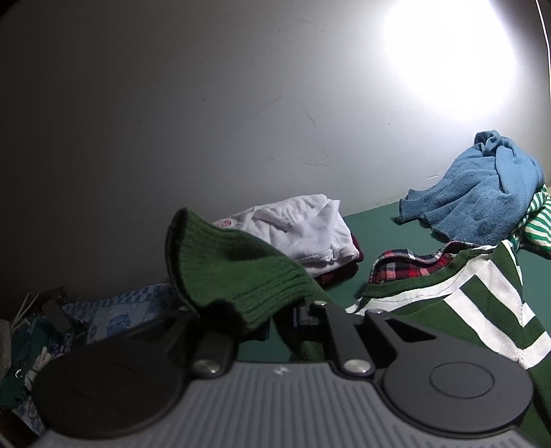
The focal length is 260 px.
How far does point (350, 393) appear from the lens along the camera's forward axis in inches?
1.95

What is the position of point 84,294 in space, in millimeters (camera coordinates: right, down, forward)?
(-632, 205, 611)

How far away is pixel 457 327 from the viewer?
9.27 inches

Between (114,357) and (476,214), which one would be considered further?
(476,214)

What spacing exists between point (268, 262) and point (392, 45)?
0.55 metres

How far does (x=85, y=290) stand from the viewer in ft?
1.98

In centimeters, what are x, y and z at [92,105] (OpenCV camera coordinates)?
(-41.9, -27.0, 39.2)

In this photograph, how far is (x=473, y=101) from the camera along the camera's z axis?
453mm

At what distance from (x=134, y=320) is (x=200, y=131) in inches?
16.13

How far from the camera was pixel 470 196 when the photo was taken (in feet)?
1.22

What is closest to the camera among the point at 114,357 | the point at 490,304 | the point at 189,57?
the point at 114,357

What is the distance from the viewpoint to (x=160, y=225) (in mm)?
541

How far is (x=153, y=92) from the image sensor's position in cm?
40.9

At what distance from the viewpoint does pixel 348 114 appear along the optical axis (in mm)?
471

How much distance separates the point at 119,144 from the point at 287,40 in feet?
1.33

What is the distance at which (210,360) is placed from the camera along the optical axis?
0.203 ft

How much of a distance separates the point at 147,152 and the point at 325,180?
0.38 metres

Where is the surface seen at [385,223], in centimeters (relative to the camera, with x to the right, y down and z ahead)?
(20.8, -1.3, 49.7)

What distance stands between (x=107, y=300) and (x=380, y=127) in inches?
30.57

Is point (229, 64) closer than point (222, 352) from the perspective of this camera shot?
No

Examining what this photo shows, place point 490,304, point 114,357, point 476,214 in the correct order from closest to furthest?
point 114,357 → point 490,304 → point 476,214

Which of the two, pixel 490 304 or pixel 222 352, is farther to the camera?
pixel 490 304

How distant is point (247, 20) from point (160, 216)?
1.492 feet
